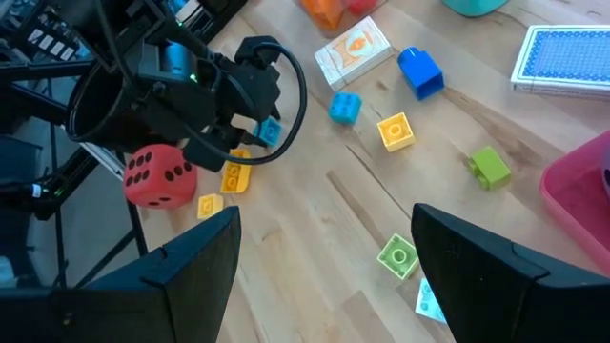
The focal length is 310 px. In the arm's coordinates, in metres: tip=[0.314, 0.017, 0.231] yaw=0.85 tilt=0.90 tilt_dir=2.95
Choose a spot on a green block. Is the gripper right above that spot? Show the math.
Green block: pixel (396, 257)
Spot straight below the gripper: (448, 266)
Error right in the picture ≈ -0.044 m
Error up in the picture ≈ 0.009 m
Picture right, in the arm's axes = (cos(yaw), sin(yaw)) = (cos(0.85), sin(0.85)) = (0.660, 0.751)
Picture up, in the arm's axes = (-sin(yaw), cos(yaw)) = (-0.751, 0.660)
Move = error right × picture right + error up × picture up = -0.044 × (0.660, 0.751) + 0.009 × (-0.751, 0.660) = (-0.036, -0.027) m
Goal = tip + move = (0.314, 0.017) + (-0.036, -0.027) = (0.278, -0.010) m
Distance to move = √((-0.036)² + (-0.027)²) = 0.045 m
Lined up (within 0.02 m)? 0.045 ≥ 0.02, so no
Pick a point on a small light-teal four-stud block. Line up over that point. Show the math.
Small light-teal four-stud block: pixel (346, 103)
Spot straight below the gripper: (448, 266)
Error right in the picture ≈ -0.084 m
Error up in the picture ≈ 0.199 m
Picture right, in the arm's axes = (cos(yaw), sin(yaw)) = (cos(0.85), sin(0.85)) = (0.660, 0.751)
Picture up, in the arm's axes = (-sin(yaw), cos(yaw)) = (-0.751, 0.660)
Move = error right × picture right + error up × picture up = -0.084 × (0.660, 0.751) + 0.199 × (-0.751, 0.660) = (-0.205, 0.068) m
Goal = tip + move = (0.314, 0.017) + (-0.205, 0.068) = (0.109, 0.085) m
Distance to move = √((-0.205)² + 0.068²) = 0.216 m
Lined up to begin with (within 0.02 m)? 0.216 ≥ 0.02, so no
